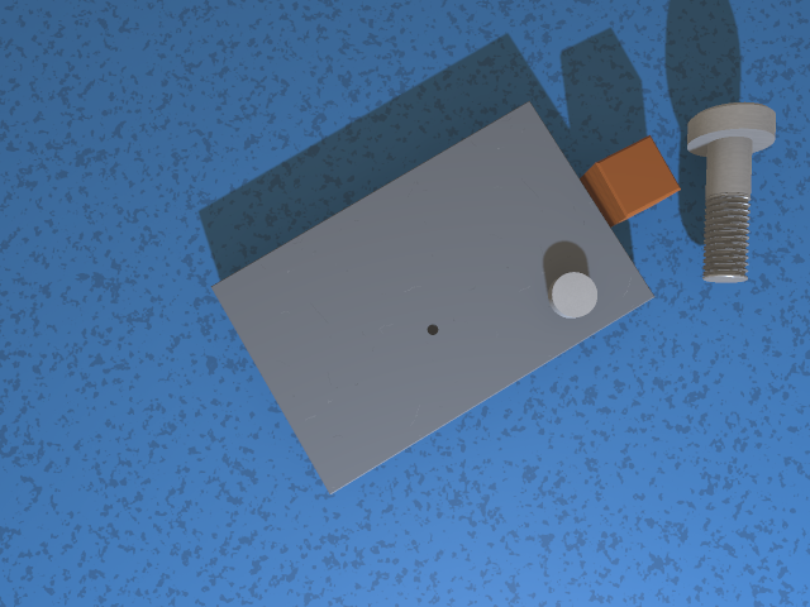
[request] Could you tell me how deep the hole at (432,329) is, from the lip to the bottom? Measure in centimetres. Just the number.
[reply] 1.0
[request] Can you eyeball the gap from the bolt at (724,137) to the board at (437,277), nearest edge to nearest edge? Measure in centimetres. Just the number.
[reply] 2.7
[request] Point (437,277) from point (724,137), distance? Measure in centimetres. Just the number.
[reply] 15.5
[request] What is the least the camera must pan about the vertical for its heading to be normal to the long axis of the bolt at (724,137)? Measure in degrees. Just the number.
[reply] 85
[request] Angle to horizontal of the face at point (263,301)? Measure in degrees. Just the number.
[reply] 0
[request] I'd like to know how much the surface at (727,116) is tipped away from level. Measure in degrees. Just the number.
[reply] 34
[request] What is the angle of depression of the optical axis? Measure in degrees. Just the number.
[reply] 85
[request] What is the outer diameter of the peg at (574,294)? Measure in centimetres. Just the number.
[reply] 2.1
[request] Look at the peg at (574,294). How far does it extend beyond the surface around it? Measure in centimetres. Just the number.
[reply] 0.7
